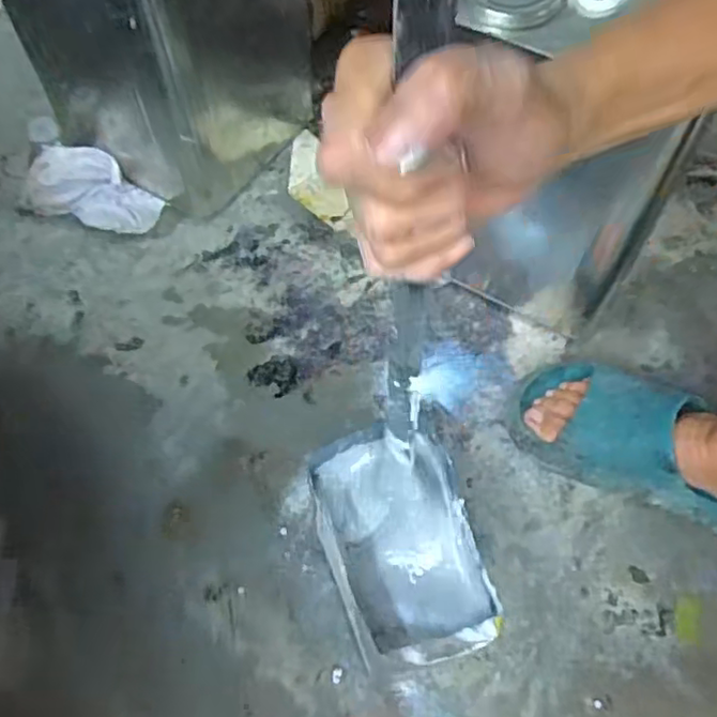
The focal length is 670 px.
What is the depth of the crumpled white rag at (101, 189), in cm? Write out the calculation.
Edges: (27, 172), (164, 206)
Physical size ≈ 16.5 cm
Apparent size = √((164 - 27)² + (206 - 172)²) = 141 px
Depth = focal length × physical size / apparent size = 670 × 16.5 / 141 = 78.4 cm
